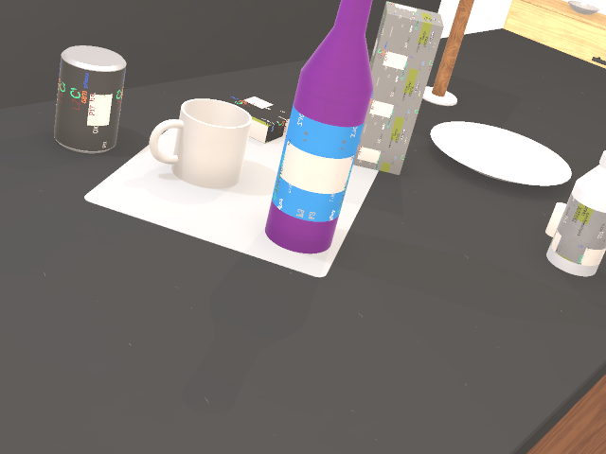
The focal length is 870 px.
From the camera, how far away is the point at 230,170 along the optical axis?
1.024 metres

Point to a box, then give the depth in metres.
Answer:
(397,84), 1.123 metres

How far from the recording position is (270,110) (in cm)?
121.6

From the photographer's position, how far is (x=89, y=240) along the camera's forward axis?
0.867m

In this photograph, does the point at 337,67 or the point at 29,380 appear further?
the point at 337,67

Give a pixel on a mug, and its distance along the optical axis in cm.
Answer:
[206,144], 99.6 cm

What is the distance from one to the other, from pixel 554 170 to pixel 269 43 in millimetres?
699

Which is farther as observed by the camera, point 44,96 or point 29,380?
point 44,96

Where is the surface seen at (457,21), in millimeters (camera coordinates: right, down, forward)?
(256, -341, 1444)

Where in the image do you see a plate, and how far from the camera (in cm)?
(501,153), 133.3 cm

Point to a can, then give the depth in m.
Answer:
[89, 98], 0.997 m

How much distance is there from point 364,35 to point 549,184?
48.2cm

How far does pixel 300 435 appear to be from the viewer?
68.5 centimetres

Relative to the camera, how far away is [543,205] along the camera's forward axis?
1200 mm

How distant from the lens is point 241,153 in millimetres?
1028

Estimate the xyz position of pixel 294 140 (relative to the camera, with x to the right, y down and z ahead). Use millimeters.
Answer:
(-8, -89, 890)

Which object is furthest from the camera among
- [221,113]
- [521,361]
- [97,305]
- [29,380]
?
[221,113]

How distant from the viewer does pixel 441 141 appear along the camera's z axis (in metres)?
1.294

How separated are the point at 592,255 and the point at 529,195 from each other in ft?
0.705

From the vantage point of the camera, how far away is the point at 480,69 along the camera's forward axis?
174.5 cm

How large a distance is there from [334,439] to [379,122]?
0.556 meters
